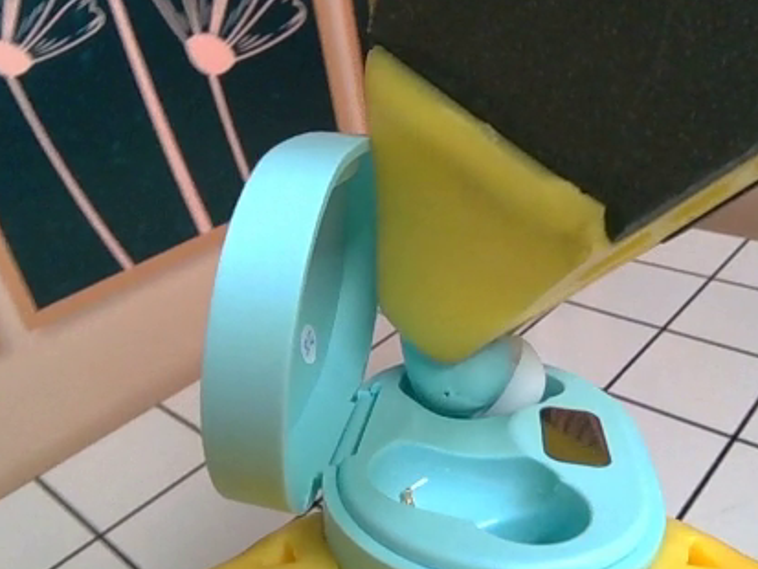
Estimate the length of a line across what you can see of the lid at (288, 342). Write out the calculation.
Physical size ≈ 3.9 cm
Edge pixels: (265, 505), (318, 132)
Size in pixels = √((318 − 265)² + (505 − 132)²) = 377 px
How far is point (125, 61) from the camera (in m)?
0.522
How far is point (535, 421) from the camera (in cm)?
9.6
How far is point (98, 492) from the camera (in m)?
0.506
